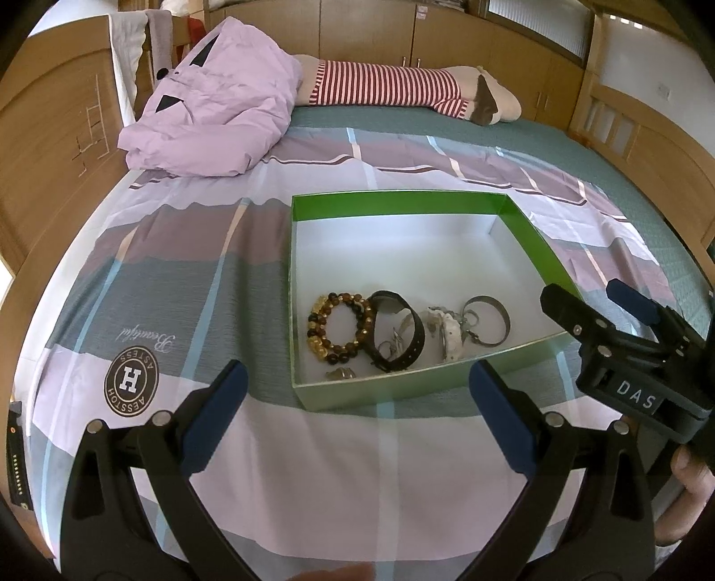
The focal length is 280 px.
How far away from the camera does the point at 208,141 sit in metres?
0.392

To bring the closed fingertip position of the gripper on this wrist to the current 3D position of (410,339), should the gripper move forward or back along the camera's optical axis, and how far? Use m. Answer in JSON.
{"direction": "forward", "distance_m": 0.103}

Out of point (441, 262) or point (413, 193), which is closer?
point (413, 193)

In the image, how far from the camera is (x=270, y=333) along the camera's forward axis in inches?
10.08

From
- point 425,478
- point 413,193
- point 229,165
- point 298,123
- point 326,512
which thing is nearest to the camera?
point 326,512

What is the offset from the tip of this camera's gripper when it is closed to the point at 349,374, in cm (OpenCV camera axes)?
(-0.7, 4.3, 9.9)

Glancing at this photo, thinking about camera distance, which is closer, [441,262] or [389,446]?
[389,446]

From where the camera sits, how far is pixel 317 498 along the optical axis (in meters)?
0.164

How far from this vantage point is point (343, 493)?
0.169 metres

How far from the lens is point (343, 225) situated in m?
0.320

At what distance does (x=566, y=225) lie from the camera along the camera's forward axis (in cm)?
41.8

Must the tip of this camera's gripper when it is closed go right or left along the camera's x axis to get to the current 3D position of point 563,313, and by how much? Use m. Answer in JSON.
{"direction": "right", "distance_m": 0.110}

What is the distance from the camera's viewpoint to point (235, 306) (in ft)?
0.876

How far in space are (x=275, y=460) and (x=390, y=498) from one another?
97 mm

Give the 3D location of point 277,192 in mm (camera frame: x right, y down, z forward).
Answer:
(-128, -148, 411)

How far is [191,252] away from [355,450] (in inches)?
12.23

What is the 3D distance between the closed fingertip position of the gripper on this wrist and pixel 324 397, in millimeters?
73

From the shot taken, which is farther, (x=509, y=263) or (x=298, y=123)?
(x=298, y=123)

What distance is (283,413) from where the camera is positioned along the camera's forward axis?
0.683 ft

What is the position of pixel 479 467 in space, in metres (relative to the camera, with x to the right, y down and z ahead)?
(0.104, 0.156, 0.181)

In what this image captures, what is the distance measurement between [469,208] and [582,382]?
28.9cm

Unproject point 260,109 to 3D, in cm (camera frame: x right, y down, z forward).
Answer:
(-21.2, -38.2, 48.5)

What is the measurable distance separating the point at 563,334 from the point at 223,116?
2.141 feet

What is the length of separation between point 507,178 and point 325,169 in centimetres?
39.0

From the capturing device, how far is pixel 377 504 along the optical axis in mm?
164

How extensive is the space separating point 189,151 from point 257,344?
382mm

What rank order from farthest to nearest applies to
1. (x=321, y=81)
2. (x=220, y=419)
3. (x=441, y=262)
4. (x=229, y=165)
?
(x=321, y=81) → (x=229, y=165) → (x=441, y=262) → (x=220, y=419)
